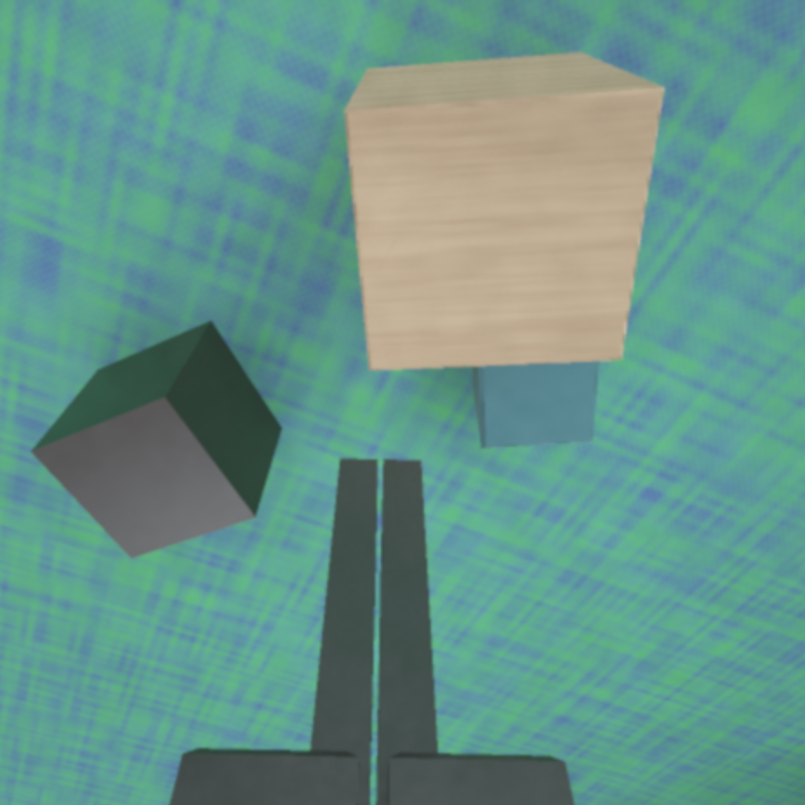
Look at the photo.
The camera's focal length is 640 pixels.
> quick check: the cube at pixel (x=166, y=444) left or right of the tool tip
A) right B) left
B) left
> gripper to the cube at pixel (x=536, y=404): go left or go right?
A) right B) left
A) right
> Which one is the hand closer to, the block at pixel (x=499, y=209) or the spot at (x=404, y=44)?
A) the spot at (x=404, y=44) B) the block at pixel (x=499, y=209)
B) the block at pixel (x=499, y=209)
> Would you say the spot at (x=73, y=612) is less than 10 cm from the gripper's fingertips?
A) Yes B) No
B) No
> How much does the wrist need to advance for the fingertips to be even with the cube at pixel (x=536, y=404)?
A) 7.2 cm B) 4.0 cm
A) 7.2 cm
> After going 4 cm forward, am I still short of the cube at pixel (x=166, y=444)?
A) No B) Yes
B) Yes
